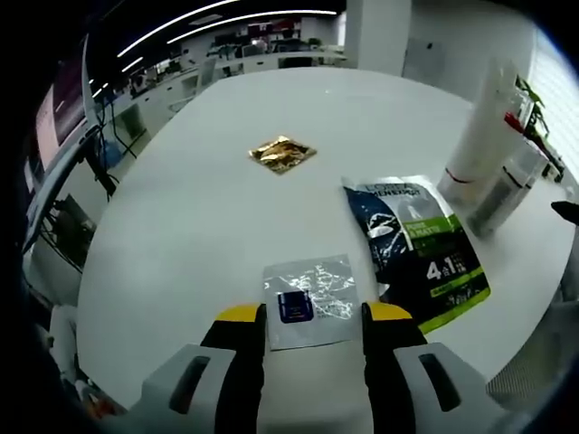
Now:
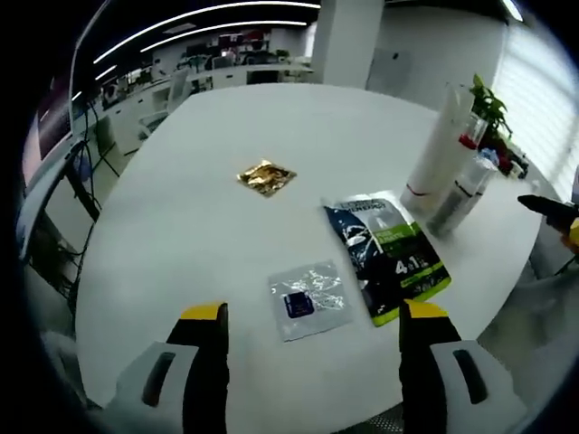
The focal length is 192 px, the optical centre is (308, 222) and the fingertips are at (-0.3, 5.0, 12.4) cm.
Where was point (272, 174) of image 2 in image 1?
[289, 151]
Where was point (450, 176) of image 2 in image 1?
[496, 161]
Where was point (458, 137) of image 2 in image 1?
[503, 115]
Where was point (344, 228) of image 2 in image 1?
[367, 215]
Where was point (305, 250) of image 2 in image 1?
[319, 237]
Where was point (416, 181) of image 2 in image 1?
[457, 165]
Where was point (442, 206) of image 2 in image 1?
[487, 198]
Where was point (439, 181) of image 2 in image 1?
[483, 167]
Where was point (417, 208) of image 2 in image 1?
[457, 198]
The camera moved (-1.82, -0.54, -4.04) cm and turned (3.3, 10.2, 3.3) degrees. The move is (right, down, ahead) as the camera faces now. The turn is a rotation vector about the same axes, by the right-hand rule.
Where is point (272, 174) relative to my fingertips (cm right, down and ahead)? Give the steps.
Same point in image 1: (289, 151)
Lens distortion: small
With the camera's turn undone = (289, 151) rotated by (-3.3, -10.2, -3.3) degrees = (250, 163)
Disparity in x = 250 - 272 = -22 px
Pixels from centre = 250 - 308 = -58 px
Depth = (focal length * move right - pixels from centre * move ahead) / disparity = (192 * (-1.82) - (-58) * (-4.04)) / (-22) = (-349.44 - 234.32) / (-22) = -583.76 / (-22) = 26.5 cm
Right of the camera ~ -5.1 cm
Down from the camera ~ -6.8 cm
From the fingertips = (right, down, depth) - fingertips = (-5.1, -6.8, 26.5) - (-0.3, 5.0, 12.4) = (-4.8, -11.8, 14.1) cm
Between the fingers? no
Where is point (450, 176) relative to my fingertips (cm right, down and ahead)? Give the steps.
Same point in image 1: (496, 161)
Lens distortion: too large to triangulate
Depth ~ 20.7 cm
Right of the camera ~ 19.7 cm
Down from the camera ~ -6.4 cm
From the fingertips = (right, down, depth) - fingertips = (19.7, -6.4, 20.7) - (-0.3, 5.0, 12.4) = (20.0, -11.4, 8.3) cm
Between the fingers? no
